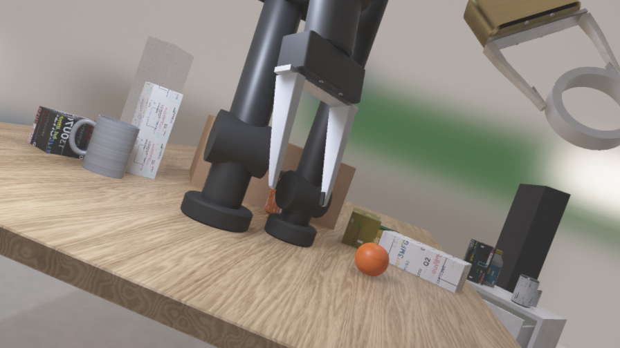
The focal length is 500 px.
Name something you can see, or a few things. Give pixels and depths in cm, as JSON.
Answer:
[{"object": "box", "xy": [361, 228], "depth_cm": 114.6}]

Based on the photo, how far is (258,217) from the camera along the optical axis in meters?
1.09

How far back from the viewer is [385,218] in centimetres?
215.7

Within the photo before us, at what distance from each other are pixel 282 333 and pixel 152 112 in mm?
691

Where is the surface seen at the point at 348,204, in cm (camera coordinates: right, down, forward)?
(16.6, 13.3, 217.0)

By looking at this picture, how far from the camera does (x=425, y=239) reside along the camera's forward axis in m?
1.89

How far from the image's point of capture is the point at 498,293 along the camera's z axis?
2.01 metres

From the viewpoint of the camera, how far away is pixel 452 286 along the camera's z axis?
103.6cm

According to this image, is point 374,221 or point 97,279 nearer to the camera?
point 97,279

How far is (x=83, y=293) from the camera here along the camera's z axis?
254.6cm

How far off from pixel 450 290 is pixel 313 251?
313 mm

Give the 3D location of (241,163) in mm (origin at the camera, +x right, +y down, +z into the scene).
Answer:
(-118, -17, 861)

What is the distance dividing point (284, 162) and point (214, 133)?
394 millimetres

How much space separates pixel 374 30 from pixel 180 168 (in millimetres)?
724

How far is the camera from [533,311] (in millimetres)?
1886

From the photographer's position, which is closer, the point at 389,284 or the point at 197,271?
the point at 197,271

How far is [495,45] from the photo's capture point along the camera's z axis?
23.42 inches
